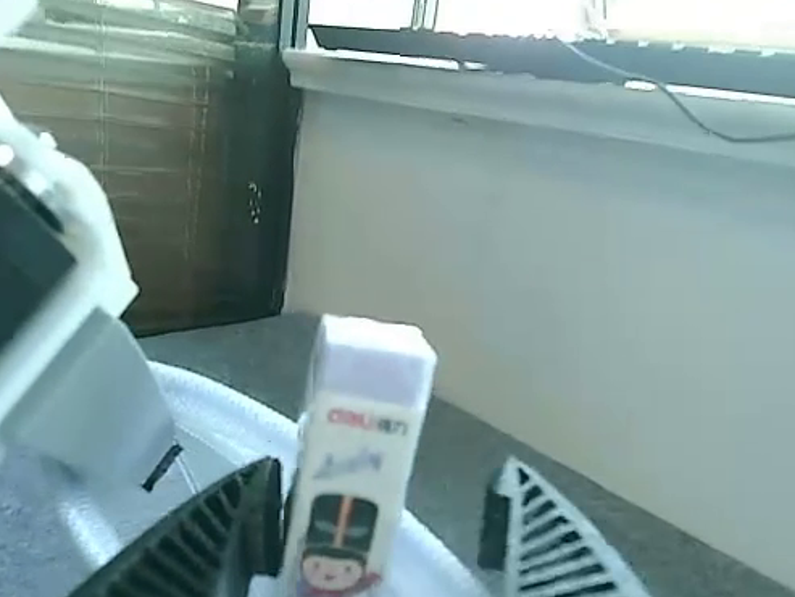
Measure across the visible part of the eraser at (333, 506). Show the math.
Physical span: about 1.8 cm
Endpoints: (291, 498), (399, 520)
Span in the image = sqrt((399 - 291)^2 + (520 - 498)^2) = 110 px
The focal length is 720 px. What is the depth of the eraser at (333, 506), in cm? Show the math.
Depth = focal length * physical span / span in the image = 720 * 1.8 / 110 = 11.8 cm
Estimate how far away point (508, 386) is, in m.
0.575
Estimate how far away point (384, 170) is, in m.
0.636
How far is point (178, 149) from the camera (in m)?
0.667
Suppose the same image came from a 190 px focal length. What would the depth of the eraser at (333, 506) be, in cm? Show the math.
Depth = focal length * physical span / span in the image = 190 * 1.8 / 110 = 3.1 cm
